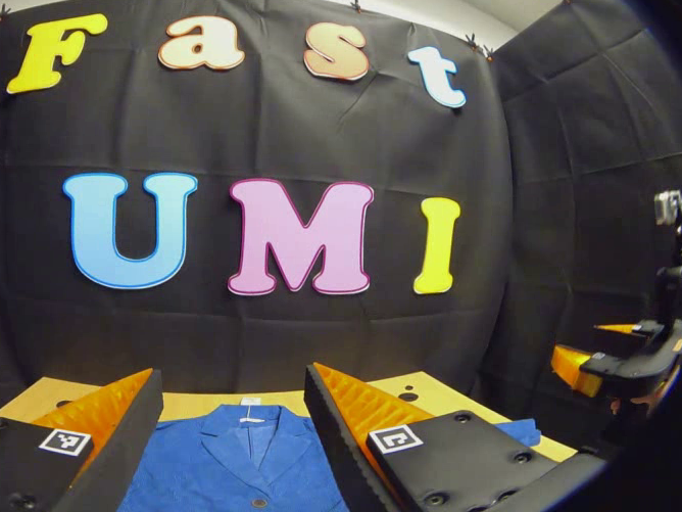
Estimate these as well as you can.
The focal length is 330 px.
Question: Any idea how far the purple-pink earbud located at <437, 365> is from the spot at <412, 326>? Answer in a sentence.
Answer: I don't see a purple-pink earbud.

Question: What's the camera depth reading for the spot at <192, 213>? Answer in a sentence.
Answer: From the lens, the spot at <192, 213> is about 694 mm away.

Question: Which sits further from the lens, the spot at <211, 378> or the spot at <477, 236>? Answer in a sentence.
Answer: Between the spot at <477, 236> and the spot at <211, 378>, the greater distance from the camera belongs to the spot at <477, 236>.

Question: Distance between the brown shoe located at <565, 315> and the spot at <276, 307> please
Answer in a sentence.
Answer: I can't find the brown shoe in this picture.

